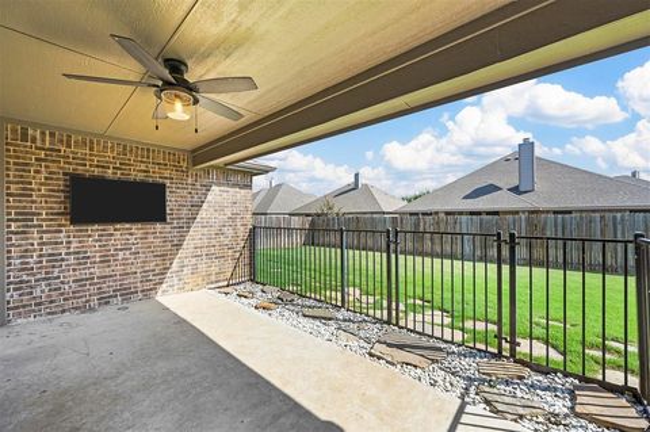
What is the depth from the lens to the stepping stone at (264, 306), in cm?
434.4
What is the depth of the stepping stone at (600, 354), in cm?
277.3
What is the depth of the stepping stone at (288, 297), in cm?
478.5
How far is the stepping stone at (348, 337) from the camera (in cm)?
319.3
